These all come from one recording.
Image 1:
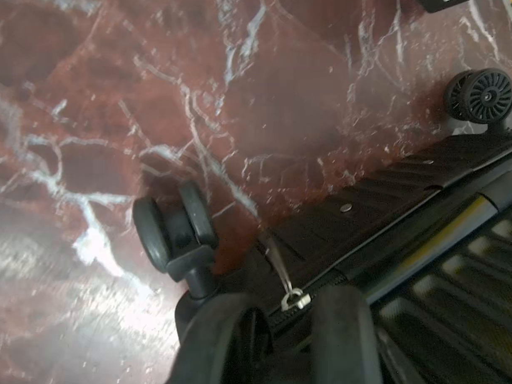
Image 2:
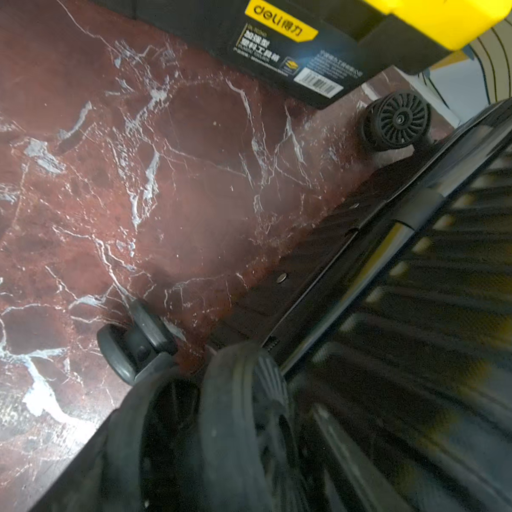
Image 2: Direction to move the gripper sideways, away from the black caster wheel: left.
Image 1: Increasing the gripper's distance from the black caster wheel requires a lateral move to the left.
